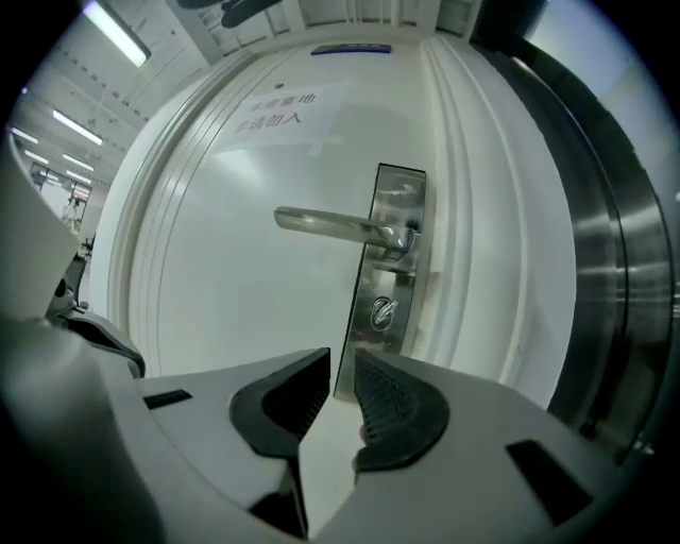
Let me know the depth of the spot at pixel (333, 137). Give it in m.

0.229

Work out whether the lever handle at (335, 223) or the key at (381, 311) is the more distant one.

key

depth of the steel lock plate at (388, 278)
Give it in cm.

18.2

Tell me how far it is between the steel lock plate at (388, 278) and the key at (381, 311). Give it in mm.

39

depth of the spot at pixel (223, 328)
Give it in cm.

21.9

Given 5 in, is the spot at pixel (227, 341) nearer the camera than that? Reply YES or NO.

NO

